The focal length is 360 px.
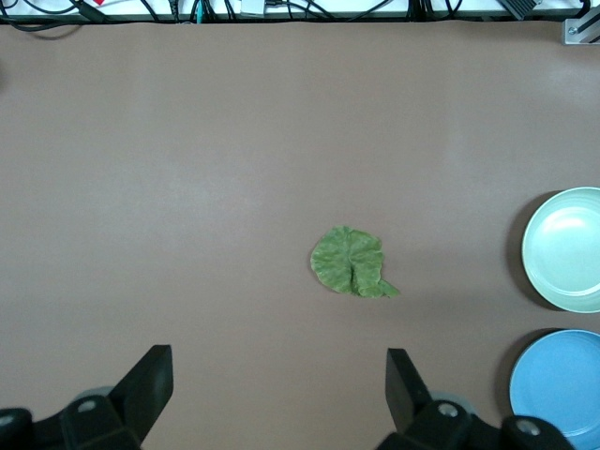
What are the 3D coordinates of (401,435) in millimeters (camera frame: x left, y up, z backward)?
(-24, -51, -89)

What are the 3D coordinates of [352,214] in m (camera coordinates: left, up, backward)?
(-0.080, 0.024, -0.592)

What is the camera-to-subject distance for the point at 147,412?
5.06 inches

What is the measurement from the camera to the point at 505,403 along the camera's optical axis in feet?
1.937

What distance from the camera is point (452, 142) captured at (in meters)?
0.589

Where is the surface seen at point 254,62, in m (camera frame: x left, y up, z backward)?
(0.079, 0.274, -0.594)

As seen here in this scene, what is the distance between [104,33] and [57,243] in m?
0.357

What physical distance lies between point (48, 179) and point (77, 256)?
5.39 inches

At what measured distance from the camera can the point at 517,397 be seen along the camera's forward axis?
578 mm

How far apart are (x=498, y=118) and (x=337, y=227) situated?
316 mm

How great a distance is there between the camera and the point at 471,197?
589 millimetres

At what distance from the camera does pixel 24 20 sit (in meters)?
0.598

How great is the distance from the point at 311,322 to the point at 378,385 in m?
0.150

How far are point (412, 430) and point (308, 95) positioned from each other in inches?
22.32

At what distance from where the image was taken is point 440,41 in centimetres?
58.9

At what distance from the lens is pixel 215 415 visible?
0.598 m

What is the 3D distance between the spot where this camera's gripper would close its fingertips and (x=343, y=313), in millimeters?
443

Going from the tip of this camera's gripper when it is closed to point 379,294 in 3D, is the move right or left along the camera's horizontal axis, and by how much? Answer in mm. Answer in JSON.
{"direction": "right", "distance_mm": 131}

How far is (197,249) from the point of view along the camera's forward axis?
1.956ft

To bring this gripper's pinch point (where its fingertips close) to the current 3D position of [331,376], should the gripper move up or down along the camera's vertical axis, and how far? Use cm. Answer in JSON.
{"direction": "down", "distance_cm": 18.0}

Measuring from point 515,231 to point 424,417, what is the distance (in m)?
0.579

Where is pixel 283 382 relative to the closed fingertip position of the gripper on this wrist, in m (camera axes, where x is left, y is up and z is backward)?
(0.022, -0.189, -0.431)
